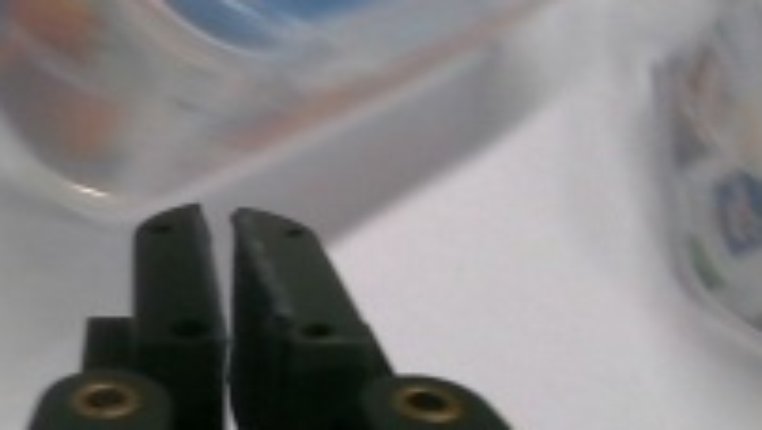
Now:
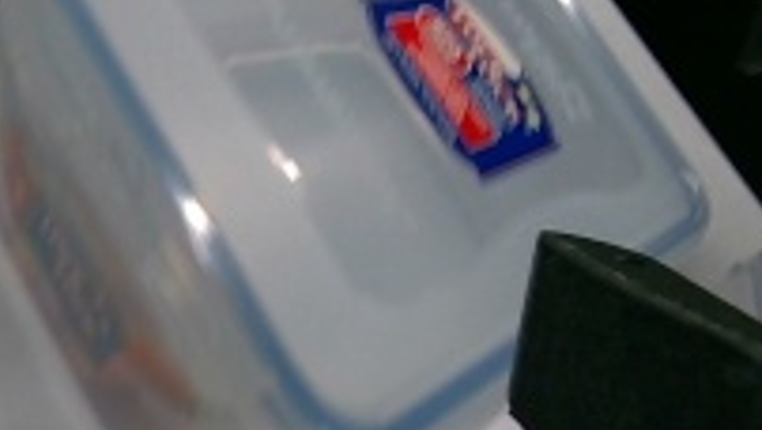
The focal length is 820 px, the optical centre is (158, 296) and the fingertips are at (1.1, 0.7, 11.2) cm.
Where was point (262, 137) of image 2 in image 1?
out of view
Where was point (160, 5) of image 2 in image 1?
out of view
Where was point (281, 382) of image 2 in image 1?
out of view
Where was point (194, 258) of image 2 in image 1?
out of view
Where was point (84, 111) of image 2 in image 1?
out of view
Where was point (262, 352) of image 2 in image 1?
out of view
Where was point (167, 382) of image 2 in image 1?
[55, 24]
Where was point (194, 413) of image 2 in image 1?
[90, 49]
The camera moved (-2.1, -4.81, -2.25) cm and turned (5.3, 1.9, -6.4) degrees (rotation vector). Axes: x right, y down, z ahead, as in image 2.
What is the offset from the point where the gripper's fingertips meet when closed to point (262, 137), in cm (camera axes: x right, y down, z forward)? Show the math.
In image 1: out of view, so can't triangulate
Estimated depth ≈ 14.7 cm
Right of the camera = (x − centre x) × depth / focal length = (262 − 158) × 14.7 / 820 = 1.9 cm
Down from the camera = (y − centre y) × depth / focal length = (137 − 296) × 14.7 / 820 = -2.9 cm
Offset = (right, down, depth) − fingertips = (1.9, -2.9, 14.7) − (1.1, 0.7, 11.2) = (0.8, -3.6, 3.5) cm
Between the fingers? no
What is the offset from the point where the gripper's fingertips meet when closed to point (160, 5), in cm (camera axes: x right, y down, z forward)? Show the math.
In image 1: out of view, so can't triangulate
Estimated depth ≈ 15.0 cm
Right of the camera = (x − centre x) × depth / focal length = (160 − 158) × 15.0 / 820 = 0.0 cm
Down from the camera = (y − centre y) × depth / focal length = (5 − 296) × 15.0 / 820 = -5.3 cm
Offset = (right, down, depth) − fingertips = (0.0, -5.3, 15.0) − (1.1, 0.7, 11.2) = (-1.1, -6.0, 3.8) cm
Between the fingers? no
